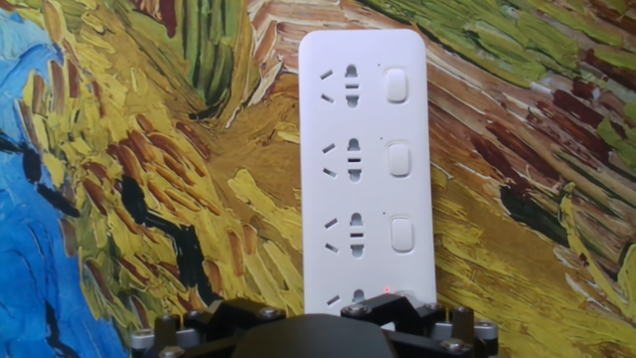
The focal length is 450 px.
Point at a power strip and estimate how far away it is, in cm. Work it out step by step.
Pixel: (365, 164)
Opposite edges: (301, 173), (429, 168)
Size in pixels = √((429 − 301)² + (173 − 168)²) = 128 px
Real size ≈ 7.1 cm
Depth = focal length × real size ÷ size in pixels = 450 × 7.1 ÷ 128 = 25.0 cm
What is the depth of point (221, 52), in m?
0.28
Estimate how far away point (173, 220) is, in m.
0.27
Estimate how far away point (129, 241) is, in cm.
26.9
